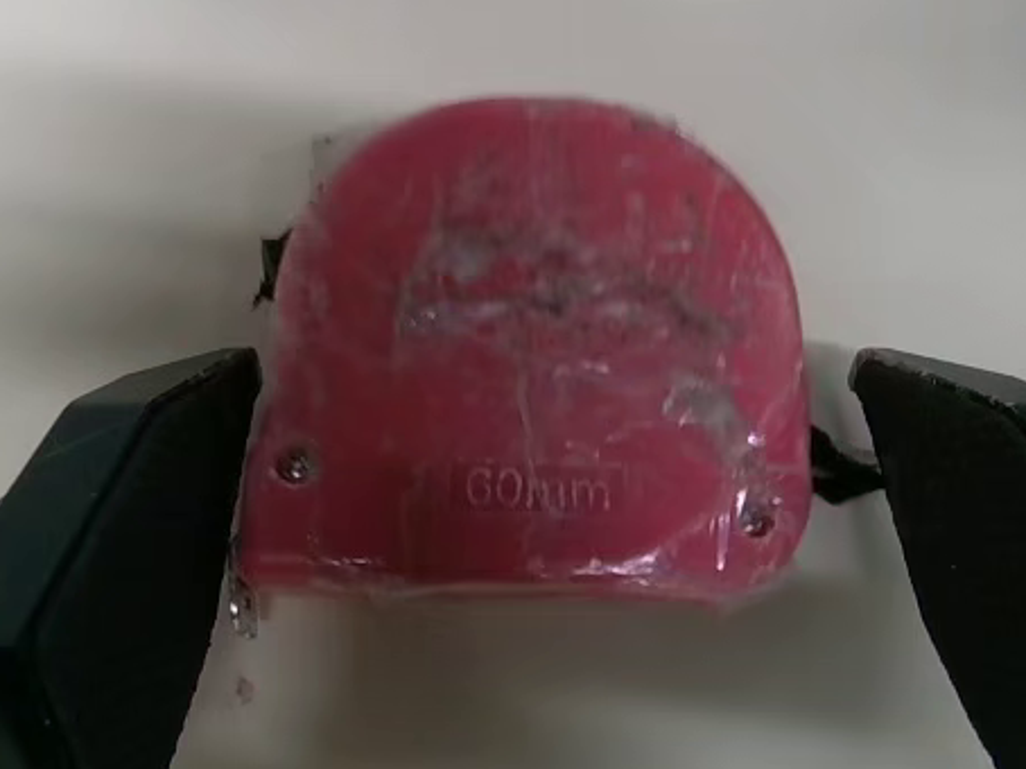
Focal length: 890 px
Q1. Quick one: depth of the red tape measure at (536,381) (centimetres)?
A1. 8.6 centimetres

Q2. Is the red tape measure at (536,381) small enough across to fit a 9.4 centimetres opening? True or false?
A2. true

